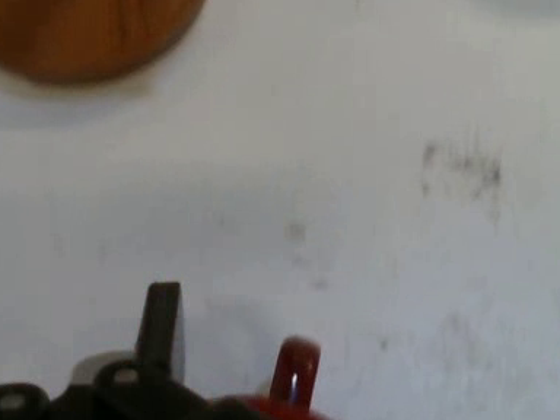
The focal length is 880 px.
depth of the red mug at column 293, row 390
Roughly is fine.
322 mm
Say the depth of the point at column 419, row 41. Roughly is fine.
424 mm
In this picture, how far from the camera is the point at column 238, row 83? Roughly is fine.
419 mm
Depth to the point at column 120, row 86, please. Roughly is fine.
421 mm
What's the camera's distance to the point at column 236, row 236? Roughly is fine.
393 mm
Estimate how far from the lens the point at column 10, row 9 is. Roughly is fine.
422 mm
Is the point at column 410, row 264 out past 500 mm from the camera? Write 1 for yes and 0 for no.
0
